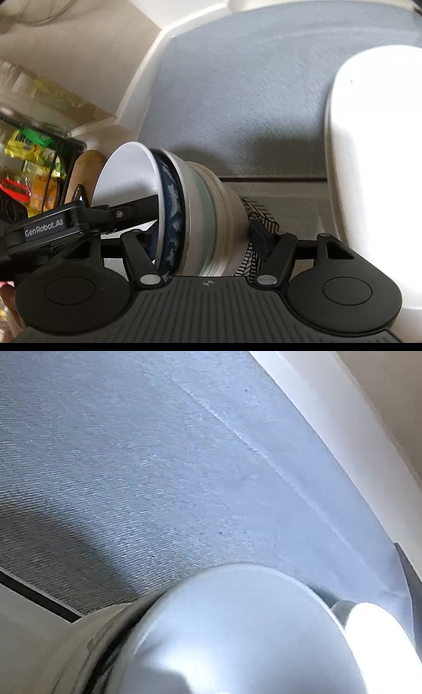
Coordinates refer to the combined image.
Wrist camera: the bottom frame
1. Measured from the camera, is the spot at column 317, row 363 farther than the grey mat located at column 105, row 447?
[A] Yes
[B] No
A
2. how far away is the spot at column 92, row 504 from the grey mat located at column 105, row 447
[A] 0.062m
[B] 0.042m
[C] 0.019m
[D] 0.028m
B
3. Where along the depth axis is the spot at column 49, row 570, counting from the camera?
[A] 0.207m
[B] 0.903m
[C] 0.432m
A
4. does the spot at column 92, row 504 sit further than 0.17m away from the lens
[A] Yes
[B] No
A
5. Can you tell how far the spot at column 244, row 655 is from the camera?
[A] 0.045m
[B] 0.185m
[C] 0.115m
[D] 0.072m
B
